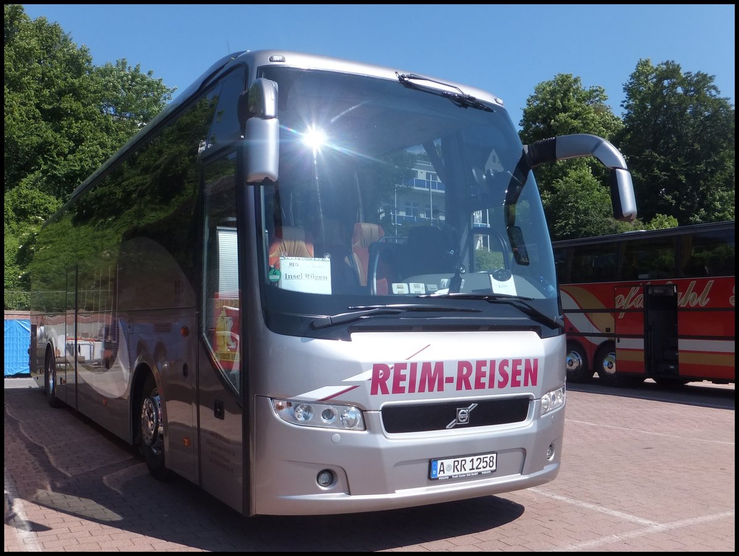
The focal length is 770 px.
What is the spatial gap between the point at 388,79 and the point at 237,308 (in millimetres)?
2070

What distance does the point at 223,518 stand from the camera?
5965 mm

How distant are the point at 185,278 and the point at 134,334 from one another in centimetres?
166

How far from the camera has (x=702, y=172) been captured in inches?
1796

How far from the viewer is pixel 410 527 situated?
5.75 metres

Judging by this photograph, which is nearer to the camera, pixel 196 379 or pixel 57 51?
pixel 196 379

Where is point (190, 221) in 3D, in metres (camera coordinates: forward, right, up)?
(6.11, -1.42, 0.44)

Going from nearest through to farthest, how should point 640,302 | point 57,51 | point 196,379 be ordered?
point 196,379, point 640,302, point 57,51

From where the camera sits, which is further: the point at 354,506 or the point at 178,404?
the point at 178,404

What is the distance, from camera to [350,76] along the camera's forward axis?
5.54 m

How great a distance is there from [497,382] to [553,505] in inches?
70.6

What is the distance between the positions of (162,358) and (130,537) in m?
1.63

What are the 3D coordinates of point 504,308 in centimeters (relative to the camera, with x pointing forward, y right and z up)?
(554, 97, -22)

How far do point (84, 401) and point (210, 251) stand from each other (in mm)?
5560

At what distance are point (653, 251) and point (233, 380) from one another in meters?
14.4

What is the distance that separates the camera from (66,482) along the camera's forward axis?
24.3 feet

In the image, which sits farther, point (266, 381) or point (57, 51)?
point (57, 51)

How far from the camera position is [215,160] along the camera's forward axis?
18.9 ft

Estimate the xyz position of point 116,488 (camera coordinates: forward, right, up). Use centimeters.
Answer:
(708, -233, -194)

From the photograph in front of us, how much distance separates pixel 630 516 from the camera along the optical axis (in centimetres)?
618

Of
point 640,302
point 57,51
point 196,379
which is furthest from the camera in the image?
point 57,51

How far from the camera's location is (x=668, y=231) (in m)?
17.1

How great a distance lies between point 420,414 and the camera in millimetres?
5059
